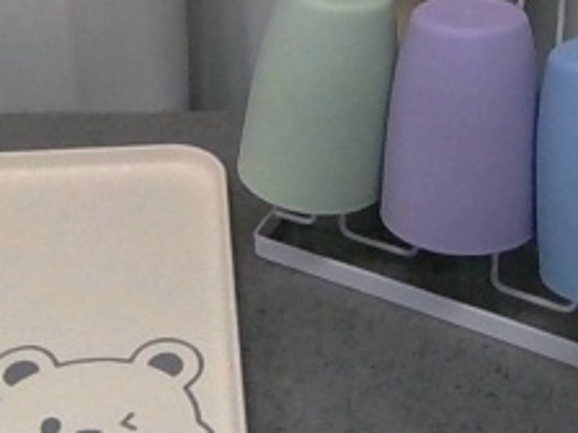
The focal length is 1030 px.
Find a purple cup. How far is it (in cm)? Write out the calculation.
Position in the image: (465, 78)
Opposite edges: (387, 123), (532, 126)
Apparent size = sqrt((532 - 387)^2 + (126 - 123)^2) = 145 px
Real size ≈ 6.4 cm
Distance = focal length * real size / apparent size = 1030 * 6.4 / 145 = 45.5 cm
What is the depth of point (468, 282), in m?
0.529
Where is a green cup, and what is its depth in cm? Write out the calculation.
Position in the image: (316, 112)
Opposite edges: (255, 83), (388, 98)
Apparent size = sqrt((388 - 255)^2 + (98 - 83)^2) = 134 px
Real size ≈ 6.6 cm
Distance = focal length * real size / apparent size = 1030 * 6.6 / 134 = 50.7 cm
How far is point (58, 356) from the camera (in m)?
0.496
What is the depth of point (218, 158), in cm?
62.7
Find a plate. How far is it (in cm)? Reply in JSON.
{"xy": [70, 271], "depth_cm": 55.1}
